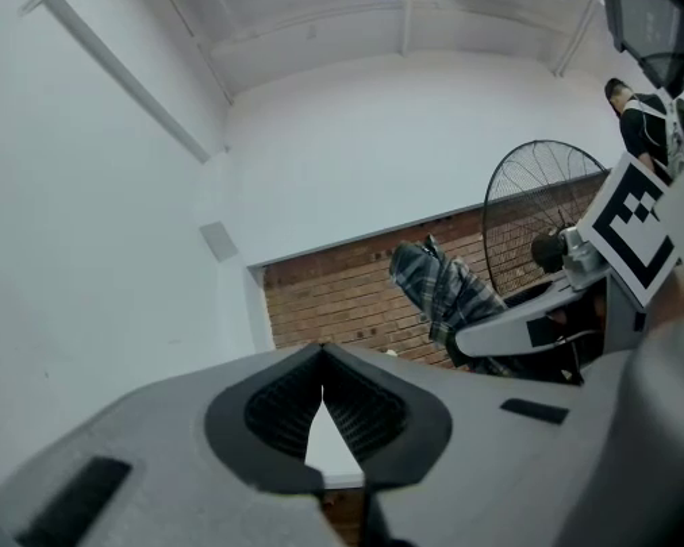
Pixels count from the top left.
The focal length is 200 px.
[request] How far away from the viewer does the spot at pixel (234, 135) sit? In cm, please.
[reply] 125.3
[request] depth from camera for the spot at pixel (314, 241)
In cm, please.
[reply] 109.9
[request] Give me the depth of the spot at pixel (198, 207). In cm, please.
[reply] 94.5
